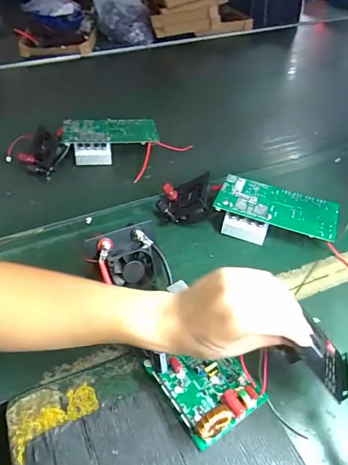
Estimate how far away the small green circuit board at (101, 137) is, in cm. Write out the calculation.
Edges: (60, 141), (159, 139)
Physical size ~ 20.7 cm
Size in pixels = sqrt((159 - 60)**2 + (141 - 139)**2) = 99 px
Focal length ~ 370 px
Depth = focal length * physical size / size in pixels = 370 * 20.7 / 99 = 77.4 cm
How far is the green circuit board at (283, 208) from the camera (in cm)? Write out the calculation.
Edges: (217, 192), (338, 225)
Physical size ~ 20.0 cm
Size in pixels = sqrt((338 - 217)**2 + (225 - 192)**2) = 125 px
Depth = focal length * physical size / size in pixels = 370 * 20.0 / 125 = 59.2 cm
